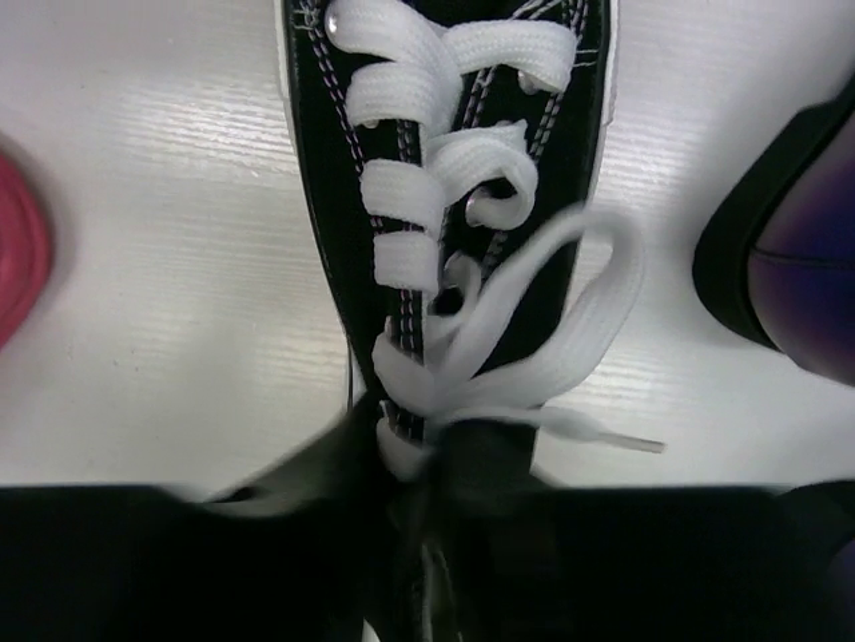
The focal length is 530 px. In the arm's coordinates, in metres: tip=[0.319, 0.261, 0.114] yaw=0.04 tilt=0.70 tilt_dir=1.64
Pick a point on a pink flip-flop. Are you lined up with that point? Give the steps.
Pink flip-flop: at (24, 240)
Spot straight below the gripper: (411, 393)
Error right in the image: about -0.158 m
Error up in the image: about 0.044 m
Image right, in the arm's axes = (cos(yaw), sin(yaw)) = (cos(0.04), sin(0.04)) = (0.999, 0.040)
Image up, in the arm's axes = (-sin(yaw), cos(yaw)) = (-0.040, 0.999)
Move = error right * image right + error up * image up = -0.158 * (0.999, 0.040) + 0.044 * (-0.040, 0.999) = (-0.160, 0.038) m
Goal = tip + move = (0.319, 0.261) + (-0.160, 0.038) = (0.159, 0.299) m
Length of the move = sqrt((-0.160)^2 + 0.038^2) = 0.164 m
Lined up (within 0.02 m)? 0.164 >= 0.02, so no
